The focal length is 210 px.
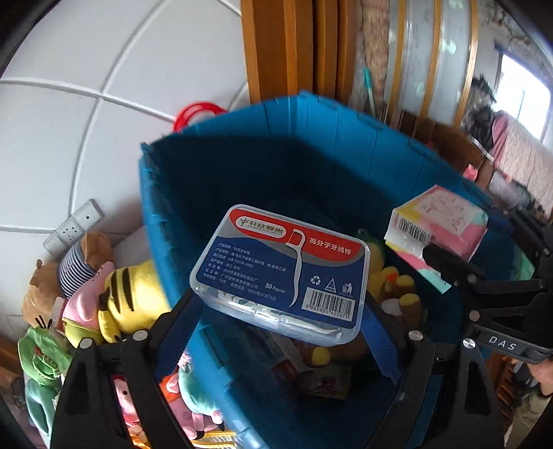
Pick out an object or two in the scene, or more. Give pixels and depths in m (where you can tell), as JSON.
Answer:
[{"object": "socket strip", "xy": [74, 225]}, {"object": "open blue fabric bin", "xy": [242, 155], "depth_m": 0.480}, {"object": "pad packet", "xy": [439, 225], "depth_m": 0.118}, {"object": "red handle", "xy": [197, 111], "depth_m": 0.459}, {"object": "clear floss-pick box", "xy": [280, 276]}]

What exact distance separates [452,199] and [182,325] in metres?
0.211

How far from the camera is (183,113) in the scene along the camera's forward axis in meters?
0.463

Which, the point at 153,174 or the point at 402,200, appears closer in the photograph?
the point at 153,174

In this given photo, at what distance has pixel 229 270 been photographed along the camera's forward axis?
95mm

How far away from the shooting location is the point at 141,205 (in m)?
0.601

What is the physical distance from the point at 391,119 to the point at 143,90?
1.308 m

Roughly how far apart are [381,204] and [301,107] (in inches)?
11.90

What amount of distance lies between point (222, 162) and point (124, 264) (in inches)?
16.53

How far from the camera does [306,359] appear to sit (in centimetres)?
25.5

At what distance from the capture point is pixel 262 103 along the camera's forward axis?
16.57 inches

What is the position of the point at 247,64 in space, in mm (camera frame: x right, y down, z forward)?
(-87, -515, 492)

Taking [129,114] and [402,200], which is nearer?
[402,200]

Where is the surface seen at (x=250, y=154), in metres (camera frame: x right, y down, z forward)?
(-0.062, -0.193, 0.491)

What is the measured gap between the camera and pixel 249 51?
449mm

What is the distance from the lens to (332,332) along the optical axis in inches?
3.22

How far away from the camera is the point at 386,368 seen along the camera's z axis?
0.217 feet

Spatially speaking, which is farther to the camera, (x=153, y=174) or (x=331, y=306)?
(x=153, y=174)
